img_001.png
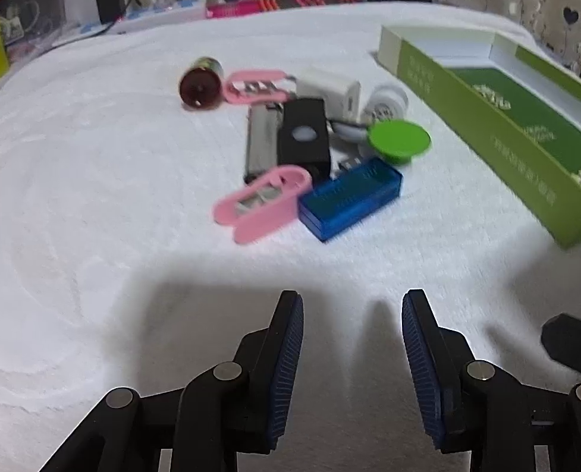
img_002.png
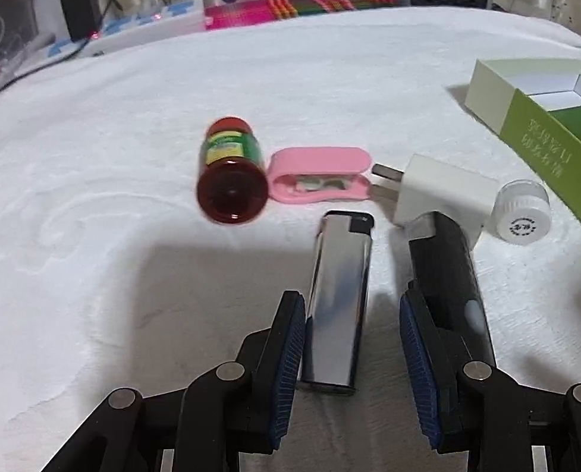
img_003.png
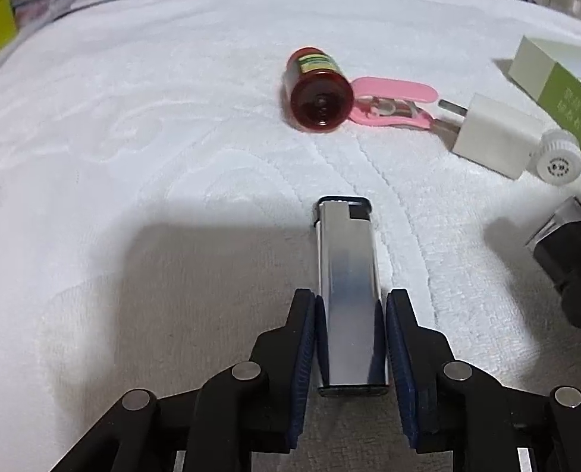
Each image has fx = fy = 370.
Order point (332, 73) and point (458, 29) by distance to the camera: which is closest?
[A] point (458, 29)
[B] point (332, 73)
[B] point (332, 73)
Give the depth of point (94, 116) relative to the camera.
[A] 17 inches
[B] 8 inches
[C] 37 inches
[B] 8 inches
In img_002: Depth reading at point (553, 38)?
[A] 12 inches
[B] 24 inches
[A] 12 inches
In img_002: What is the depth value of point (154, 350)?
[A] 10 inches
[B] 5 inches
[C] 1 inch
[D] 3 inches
[B] 5 inches
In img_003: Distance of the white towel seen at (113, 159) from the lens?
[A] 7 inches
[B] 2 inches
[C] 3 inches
[A] 7 inches
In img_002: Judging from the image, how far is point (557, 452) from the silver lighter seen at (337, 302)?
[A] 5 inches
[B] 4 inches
[B] 4 inches
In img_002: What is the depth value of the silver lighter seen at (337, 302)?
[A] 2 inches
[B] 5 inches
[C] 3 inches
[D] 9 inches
[B] 5 inches
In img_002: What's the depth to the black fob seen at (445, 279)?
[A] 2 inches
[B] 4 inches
[B] 4 inches
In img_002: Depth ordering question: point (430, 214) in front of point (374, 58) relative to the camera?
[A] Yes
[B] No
[A] Yes
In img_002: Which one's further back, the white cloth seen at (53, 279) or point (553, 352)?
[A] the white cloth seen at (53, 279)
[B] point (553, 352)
[A] the white cloth seen at (53, 279)
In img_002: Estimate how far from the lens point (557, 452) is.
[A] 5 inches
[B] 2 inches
[B] 2 inches
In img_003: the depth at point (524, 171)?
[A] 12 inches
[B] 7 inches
[B] 7 inches
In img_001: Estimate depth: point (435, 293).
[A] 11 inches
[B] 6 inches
[B] 6 inches
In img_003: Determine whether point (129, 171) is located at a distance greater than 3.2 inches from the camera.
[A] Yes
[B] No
[A] Yes
